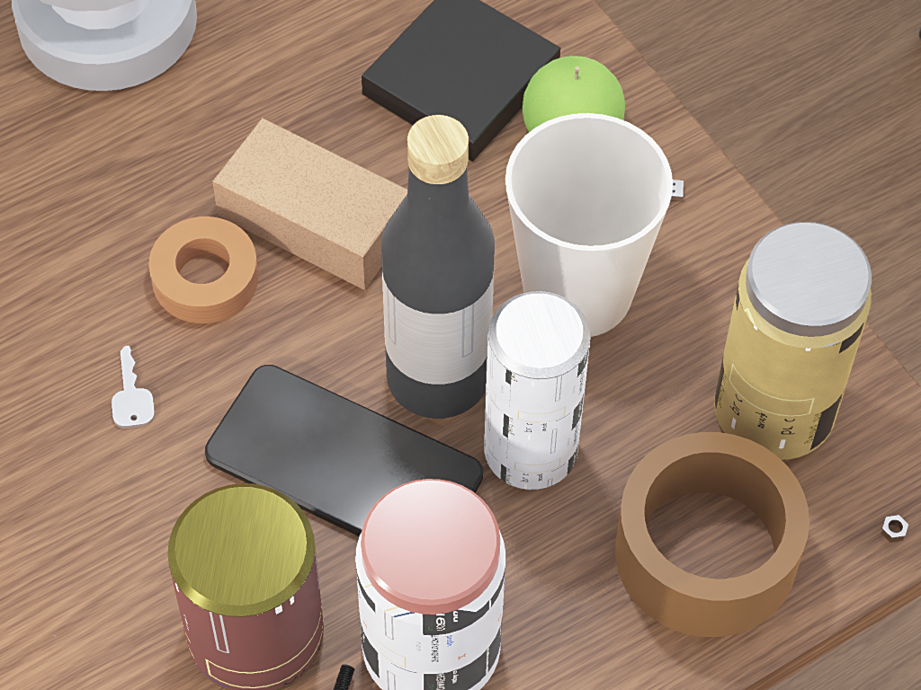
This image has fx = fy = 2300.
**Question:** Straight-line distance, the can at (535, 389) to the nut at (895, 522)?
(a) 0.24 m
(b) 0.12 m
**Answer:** (a) 0.24 m

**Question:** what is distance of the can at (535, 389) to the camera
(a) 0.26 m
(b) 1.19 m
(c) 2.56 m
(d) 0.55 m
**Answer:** (b) 1.19 m

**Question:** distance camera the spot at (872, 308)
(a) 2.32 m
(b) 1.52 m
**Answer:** (a) 2.32 m

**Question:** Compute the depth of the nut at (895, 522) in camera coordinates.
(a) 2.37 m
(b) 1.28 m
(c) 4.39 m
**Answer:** (b) 1.28 m

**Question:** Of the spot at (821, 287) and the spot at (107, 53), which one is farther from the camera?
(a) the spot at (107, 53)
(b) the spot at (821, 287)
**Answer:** (a) the spot at (107, 53)

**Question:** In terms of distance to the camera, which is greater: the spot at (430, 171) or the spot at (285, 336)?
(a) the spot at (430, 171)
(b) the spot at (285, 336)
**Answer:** (b) the spot at (285, 336)

